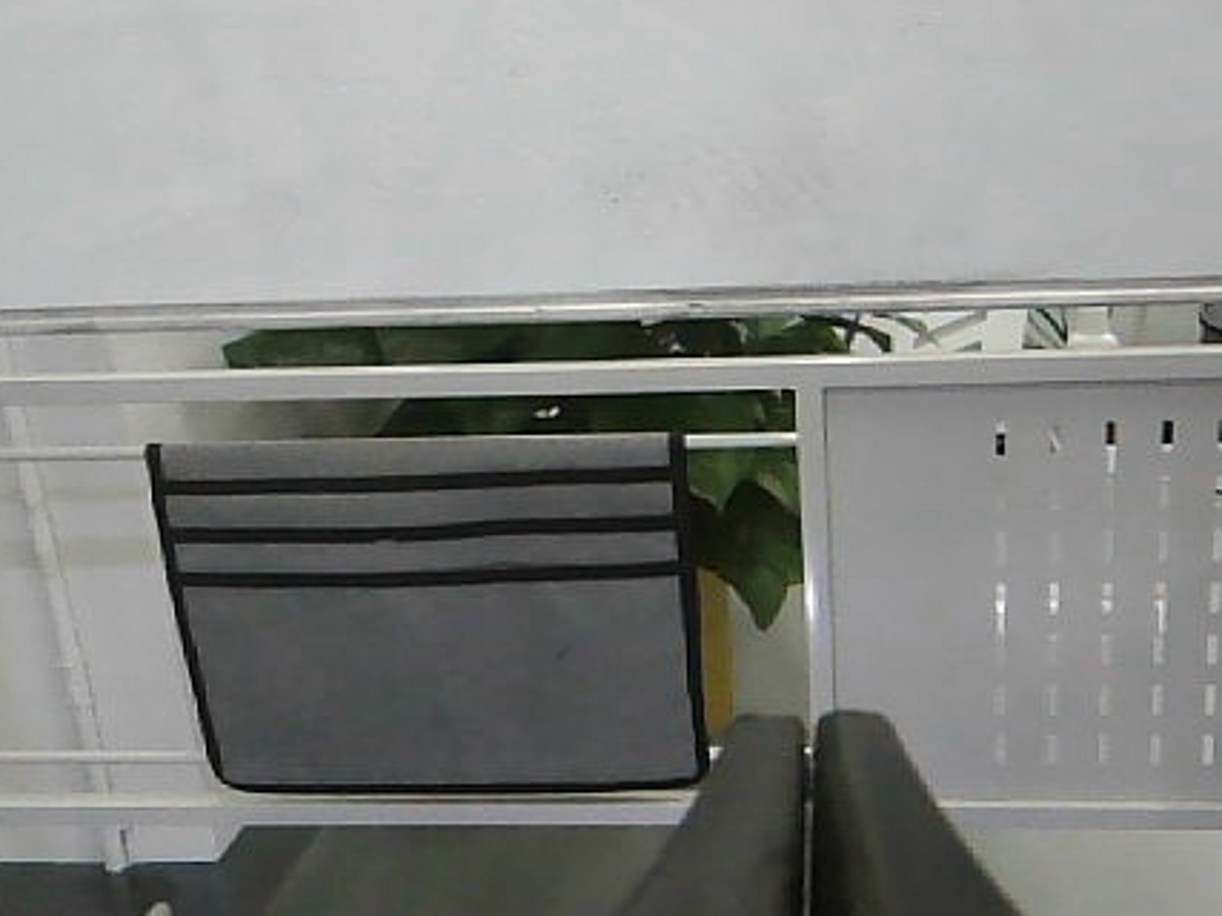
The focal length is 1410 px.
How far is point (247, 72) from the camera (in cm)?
96.6
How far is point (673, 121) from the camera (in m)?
0.95
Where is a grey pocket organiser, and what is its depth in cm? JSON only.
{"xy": [413, 611], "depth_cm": 106.8}
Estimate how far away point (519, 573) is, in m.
1.05
